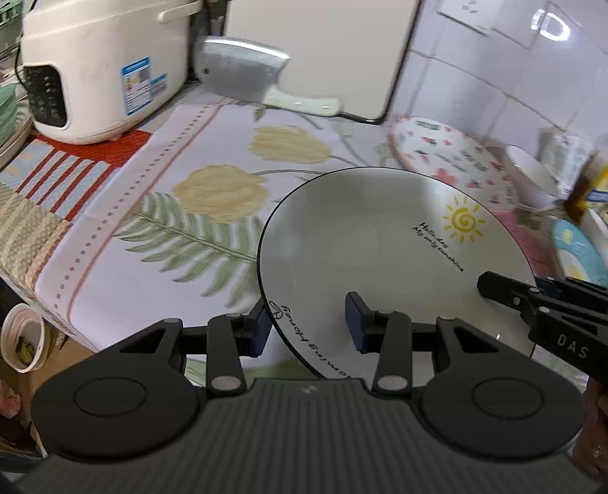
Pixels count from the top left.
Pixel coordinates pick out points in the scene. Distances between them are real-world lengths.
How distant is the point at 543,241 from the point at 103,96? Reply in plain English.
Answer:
Roughly 62.0 centimetres in a straight line.
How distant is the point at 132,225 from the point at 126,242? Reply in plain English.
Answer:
Roughly 2.0 centimetres in a straight line.
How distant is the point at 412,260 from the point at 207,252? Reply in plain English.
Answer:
Roughly 16.2 centimetres in a straight line.
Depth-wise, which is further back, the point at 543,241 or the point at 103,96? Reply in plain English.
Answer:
The point at 543,241 is deeper.
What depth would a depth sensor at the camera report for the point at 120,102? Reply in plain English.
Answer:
About 25.2 centimetres.
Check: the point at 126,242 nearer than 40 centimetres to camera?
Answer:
yes
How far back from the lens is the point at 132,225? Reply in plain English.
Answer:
Depth: 22.9 centimetres.
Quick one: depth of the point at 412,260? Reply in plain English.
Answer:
About 19.8 centimetres.
